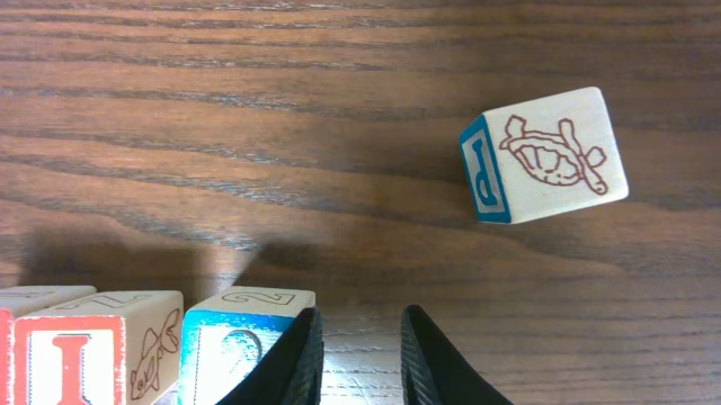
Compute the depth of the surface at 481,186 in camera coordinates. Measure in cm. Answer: 10.7 cm
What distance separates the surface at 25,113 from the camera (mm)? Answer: 127 mm
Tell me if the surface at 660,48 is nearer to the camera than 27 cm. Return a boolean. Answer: true
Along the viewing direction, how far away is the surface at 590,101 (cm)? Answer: 9.0 cm
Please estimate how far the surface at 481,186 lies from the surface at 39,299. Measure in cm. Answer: 13.2 cm
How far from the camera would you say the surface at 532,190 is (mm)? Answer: 90 mm
